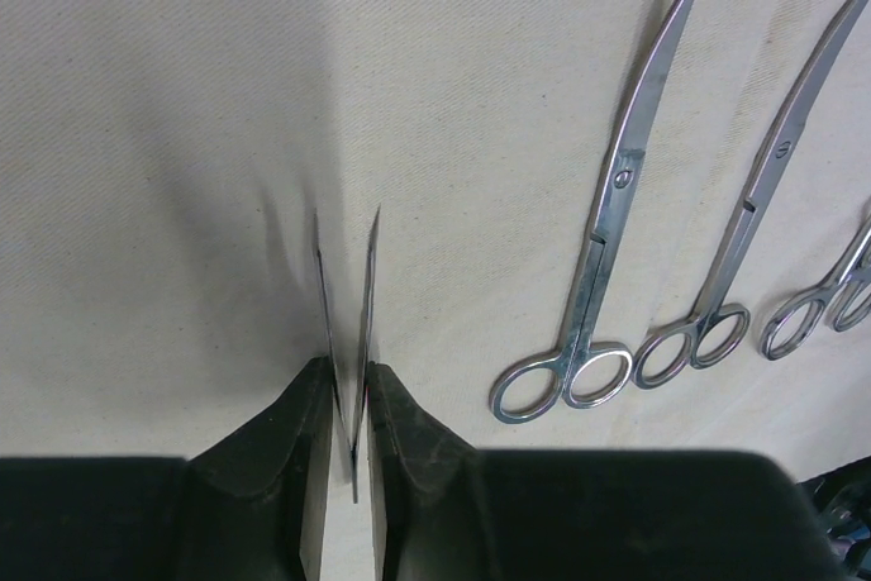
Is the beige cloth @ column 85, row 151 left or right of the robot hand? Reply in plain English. Relative to my fingers, the beige cloth @ column 85, row 151 is on my left.
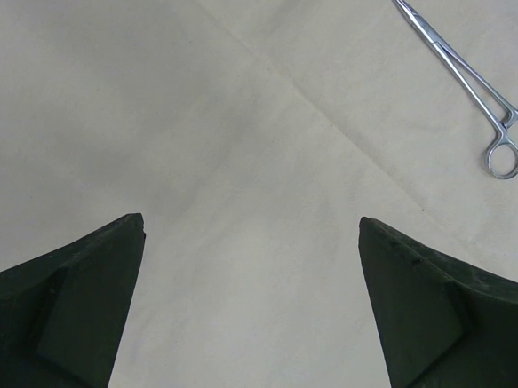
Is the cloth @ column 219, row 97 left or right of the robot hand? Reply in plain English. Relative to my fingers, the cloth @ column 219, row 97 is on my left.
